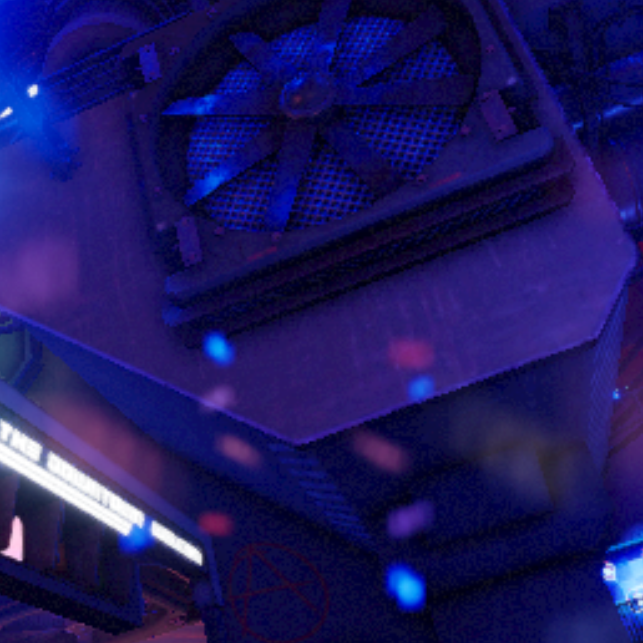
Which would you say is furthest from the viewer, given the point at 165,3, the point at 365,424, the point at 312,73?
the point at 165,3

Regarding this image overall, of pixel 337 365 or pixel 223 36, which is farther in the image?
pixel 223 36

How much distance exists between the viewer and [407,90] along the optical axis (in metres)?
9.08

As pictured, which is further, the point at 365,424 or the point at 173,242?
the point at 173,242

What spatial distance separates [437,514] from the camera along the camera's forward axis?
9805 millimetres

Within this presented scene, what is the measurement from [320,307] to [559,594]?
4556 millimetres

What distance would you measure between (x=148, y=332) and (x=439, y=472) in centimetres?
392

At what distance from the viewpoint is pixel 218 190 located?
960 centimetres

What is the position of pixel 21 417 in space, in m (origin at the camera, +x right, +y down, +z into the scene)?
(-2.41, 0.79, 6.26)

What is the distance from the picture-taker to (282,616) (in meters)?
12.2

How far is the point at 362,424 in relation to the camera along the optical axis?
8087mm

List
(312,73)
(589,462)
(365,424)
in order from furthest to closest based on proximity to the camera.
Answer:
(589,462)
(312,73)
(365,424)

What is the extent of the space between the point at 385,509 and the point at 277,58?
572cm

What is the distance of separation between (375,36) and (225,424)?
4935 mm

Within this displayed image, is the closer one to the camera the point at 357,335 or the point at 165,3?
the point at 357,335

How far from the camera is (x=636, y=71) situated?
11.4 metres

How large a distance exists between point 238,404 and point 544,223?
3.76m

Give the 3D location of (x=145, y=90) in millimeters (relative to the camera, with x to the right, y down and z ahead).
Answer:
(-2123, -2665, 10065)

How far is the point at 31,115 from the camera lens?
1053cm

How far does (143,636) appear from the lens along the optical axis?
23.9 m

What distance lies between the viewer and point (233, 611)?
12.5 m

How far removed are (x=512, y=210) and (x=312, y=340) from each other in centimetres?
244

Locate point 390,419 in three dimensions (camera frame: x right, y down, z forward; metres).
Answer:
(0.69, 1.05, 8.15)
